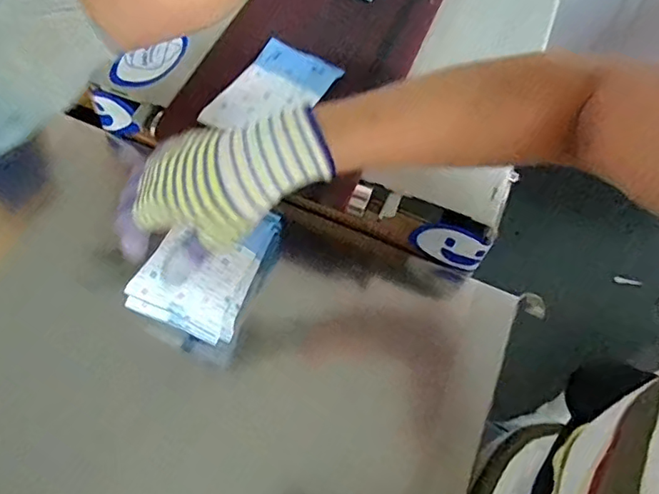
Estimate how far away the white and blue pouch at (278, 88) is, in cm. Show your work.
Endpoints: (197, 123), (342, 72)
Physical size ≈ 14.9 cm
Apparent size = √((342 - 197)² + (123 - 72)²) = 154 px
Focal length ≈ 550 px
Distance from the camera = focal length × physical size / apparent size = 550 × 14.9 / 154 = 53.2 cm
